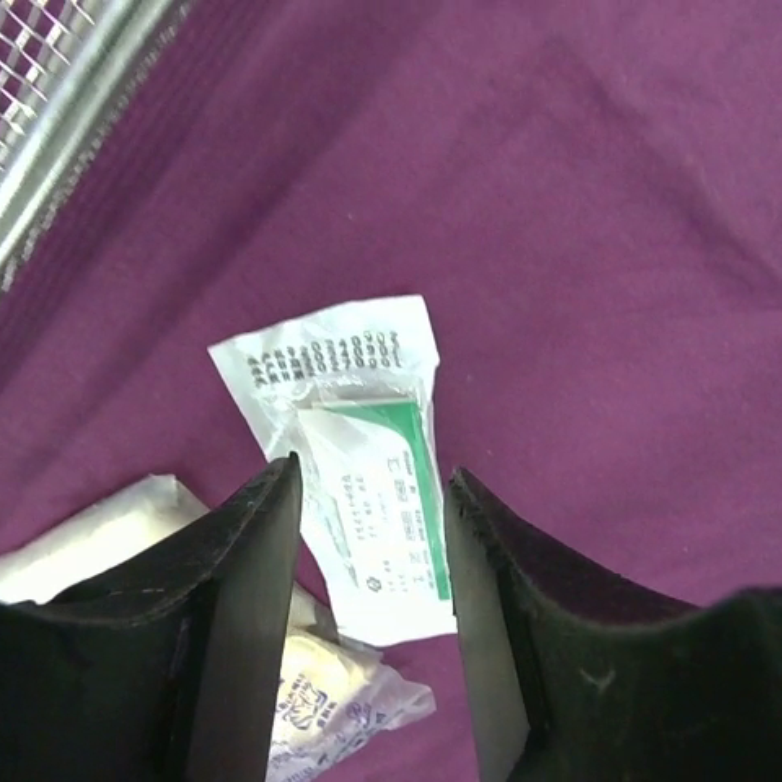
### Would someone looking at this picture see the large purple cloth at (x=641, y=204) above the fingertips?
Yes.

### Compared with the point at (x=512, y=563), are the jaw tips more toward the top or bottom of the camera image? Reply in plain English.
The jaw tips are closer to the top edge than the point at (x=512, y=563).

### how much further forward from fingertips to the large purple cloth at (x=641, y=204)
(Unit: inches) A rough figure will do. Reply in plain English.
Measured along the approach axis, the fingertips are short of the large purple cloth at (x=641, y=204) by 2 in.

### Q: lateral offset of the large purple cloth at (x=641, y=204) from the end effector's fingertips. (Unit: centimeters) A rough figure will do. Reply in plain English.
The off-center distance of the large purple cloth at (x=641, y=204) from the gripper centerline is 7 cm to the right.

